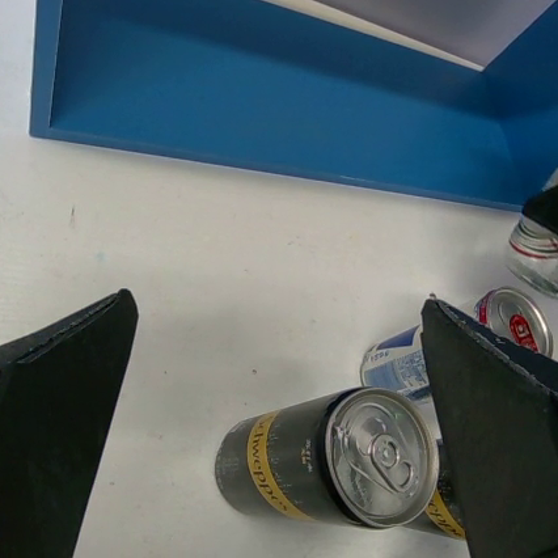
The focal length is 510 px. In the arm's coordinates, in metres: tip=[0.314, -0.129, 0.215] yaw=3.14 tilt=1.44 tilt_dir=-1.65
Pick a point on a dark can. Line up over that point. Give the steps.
Dark can: at (349, 456)
Going straight down, the gripper lands at: (130, 429)
Error right in the picture ≈ 0.061 m
Error up in the picture ≈ -0.029 m
Picture right, in the arm's axes = (cos(yaw), sin(yaw)) = (cos(3.14), sin(3.14)) = (-1.000, 0.002)
Picture up, in the arm's axes = (-sin(yaw), cos(yaw)) = (-0.002, -1.000)
Move = error right × picture right + error up × picture up = 0.061 × (-1.000, 0.002) + (-0.029) × (-0.002, -1.000) = (-0.061, 0.029) m
New position = tip + move = (0.314, -0.129) + (-0.061, 0.029) = (0.253, -0.100) m
Length of the move = √((-0.061)² + 0.029²) = 0.068 m
Lined up already (within 0.02 m)? 0.068 ≥ 0.02, so no
